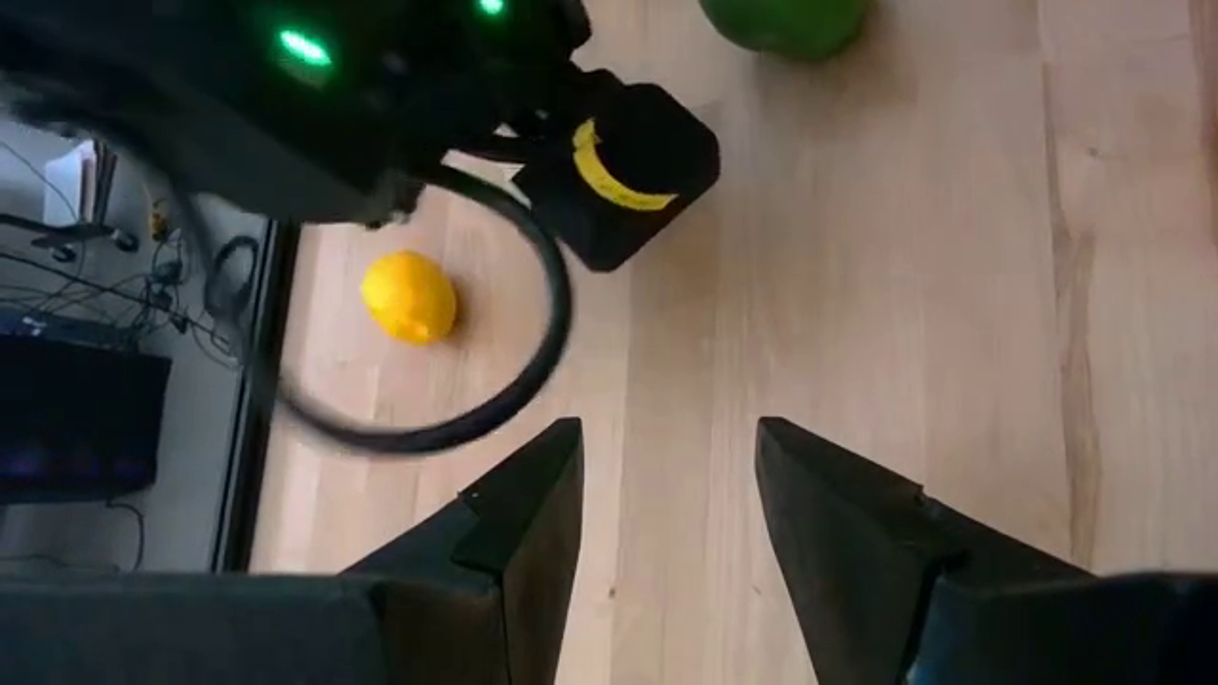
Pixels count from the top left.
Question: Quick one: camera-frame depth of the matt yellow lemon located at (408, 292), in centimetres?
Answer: 35.6 cm

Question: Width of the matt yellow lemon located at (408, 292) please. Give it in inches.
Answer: 2.4 in

